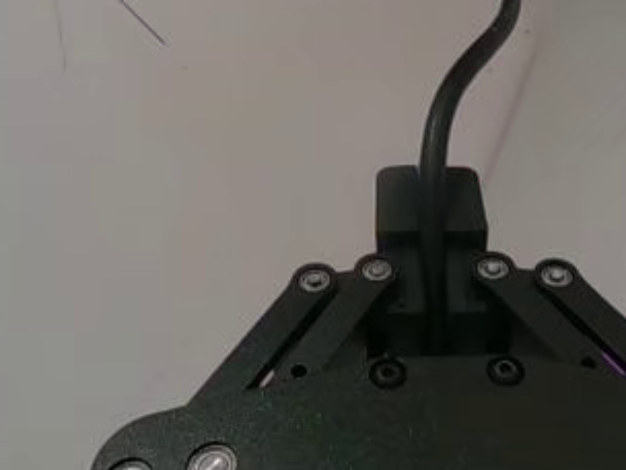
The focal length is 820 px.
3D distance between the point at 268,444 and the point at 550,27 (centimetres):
85
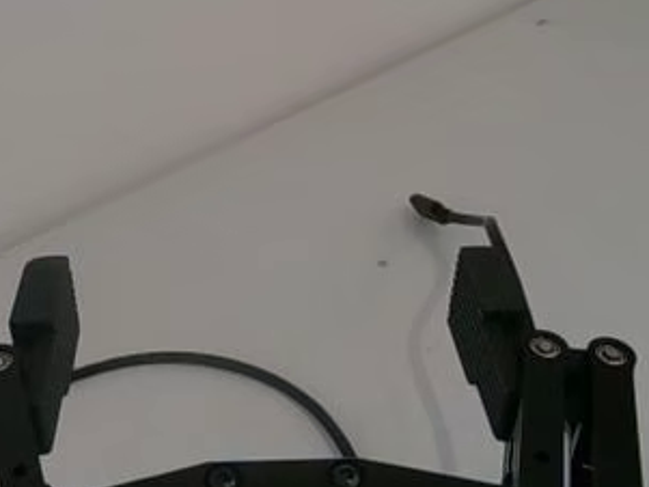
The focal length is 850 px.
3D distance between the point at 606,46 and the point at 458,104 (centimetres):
11
